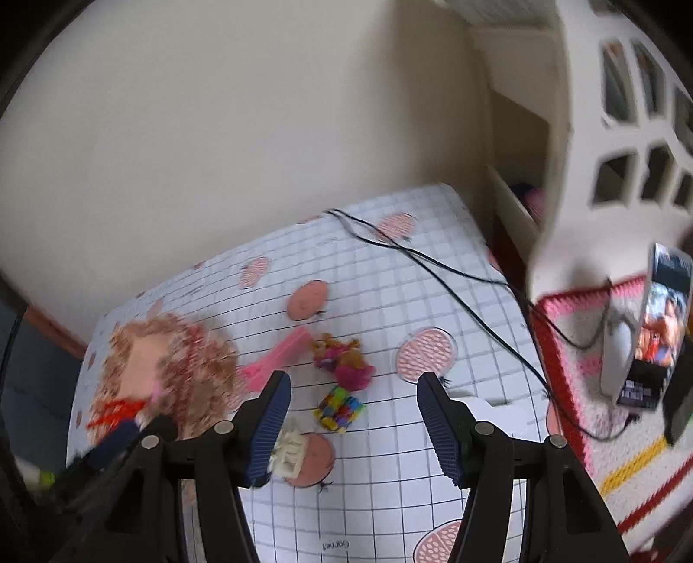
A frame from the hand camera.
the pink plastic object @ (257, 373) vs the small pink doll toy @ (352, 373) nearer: The small pink doll toy.
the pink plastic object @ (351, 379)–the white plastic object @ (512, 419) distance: 16.7 cm.
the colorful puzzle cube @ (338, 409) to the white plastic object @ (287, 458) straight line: 9.4 cm.
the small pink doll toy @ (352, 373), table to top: 3.9 cm.
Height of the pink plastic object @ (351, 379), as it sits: 3.7 cm.
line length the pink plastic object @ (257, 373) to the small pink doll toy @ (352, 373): 12.8 cm.
